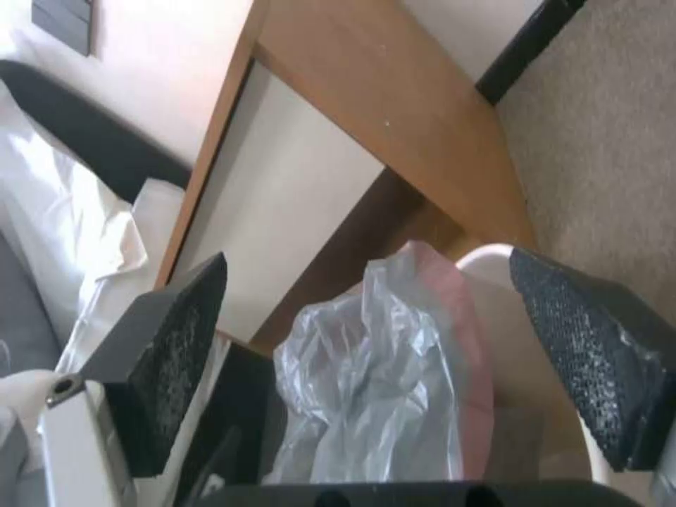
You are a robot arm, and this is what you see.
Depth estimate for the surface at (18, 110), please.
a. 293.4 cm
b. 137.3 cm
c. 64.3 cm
c. 64.3 cm
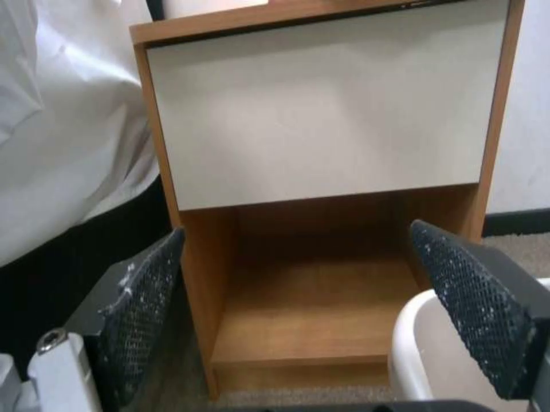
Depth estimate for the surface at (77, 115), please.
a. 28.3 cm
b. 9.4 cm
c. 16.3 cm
a. 28.3 cm
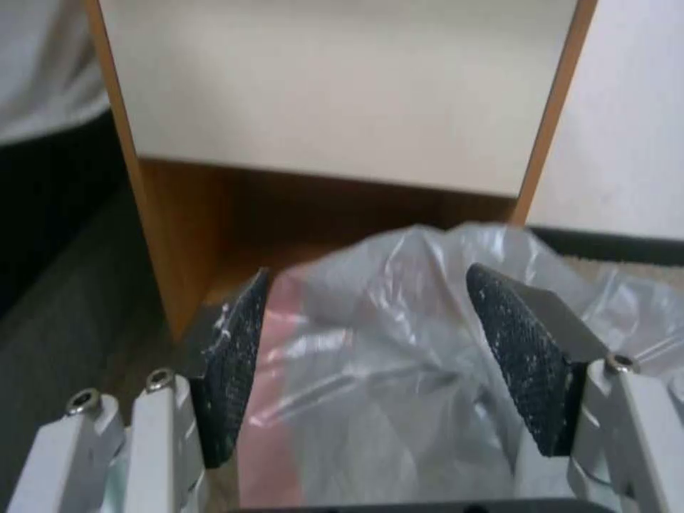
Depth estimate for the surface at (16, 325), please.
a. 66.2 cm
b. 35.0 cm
b. 35.0 cm
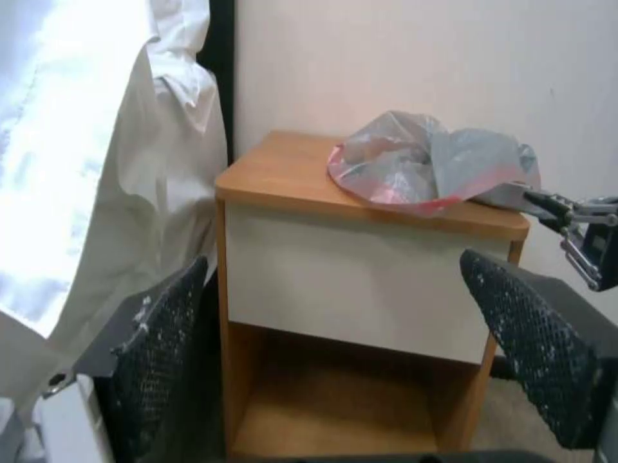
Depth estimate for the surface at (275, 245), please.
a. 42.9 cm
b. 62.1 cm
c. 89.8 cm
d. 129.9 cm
a. 42.9 cm
